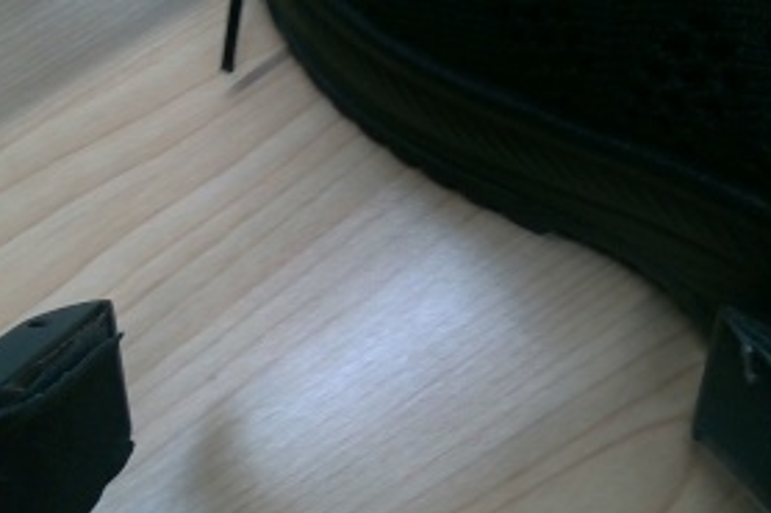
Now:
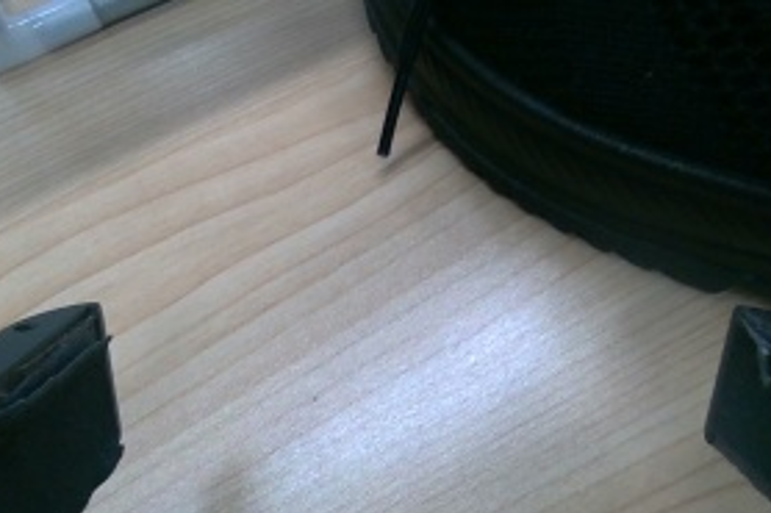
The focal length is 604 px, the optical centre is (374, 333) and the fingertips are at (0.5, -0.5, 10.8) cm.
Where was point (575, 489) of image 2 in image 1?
[487, 447]
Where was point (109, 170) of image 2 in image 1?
out of view
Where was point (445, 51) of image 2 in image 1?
out of view
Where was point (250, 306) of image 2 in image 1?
[139, 284]
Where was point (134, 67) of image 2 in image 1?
out of view
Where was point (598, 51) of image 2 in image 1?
out of view
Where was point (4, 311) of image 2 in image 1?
out of view
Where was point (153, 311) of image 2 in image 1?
[37, 300]
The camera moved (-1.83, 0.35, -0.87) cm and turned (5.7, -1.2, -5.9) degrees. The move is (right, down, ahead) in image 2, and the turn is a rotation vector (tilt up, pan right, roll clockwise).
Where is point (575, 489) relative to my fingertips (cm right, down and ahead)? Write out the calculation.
Same point in image 1: (487, 447)
Lens distortion: small
With the camera's turn undone = (487, 447) rotated by (-5.7, 1.2, 5.9) degrees = (487, 523)
Parallax in x = 487 - 575 = -88 px
Pixels from centre = 487 - 374 = 113 px
Depth = (focal length * move right - pixels from centre * move ahead) / parallax = (604 * (-1.83) - 113 * (-0.87)) / (-88) = (-1105.32 - (-98.31)) / (-88) = -1007.01 / (-88) = 11.4 cm
Right of the camera = (x - centre x) * depth / focal length = (575 - 374) * 11.4 / 604 = 3.8 cm
Down from the camera = (y - centre y) * depth / focal length = (489 - 333) * 11.4 / 604 = 2.9 cm
From the fingertips = (right, down, depth) - fingertips = (3.8, 2.9, 11.4) - (0.5, -0.5, 10.8) = (3.3, 3.4, 0.6) cm
Is that point where the fingertips would close? no
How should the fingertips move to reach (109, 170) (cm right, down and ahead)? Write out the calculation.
Same point in image 1: out of view, so can't triangulate
Estimated depth ~ 15.9 cm
Right of the camera = (x - centre x) * depth / focal length = (109 - 374) * 15.9 / 604 = -7.0 cm
Down from the camera = (y - centre y) * depth / focal length = (170 - 333) * 15.9 / 604 = -4.3 cm
From the fingertips = (right, down, depth) - fingertips = (-7.0, -4.3, 15.9) - (0.5, -0.5, 10.8) = (-7.5, -3.8, 5.1) cm
Is that point where the fingertips would close? no
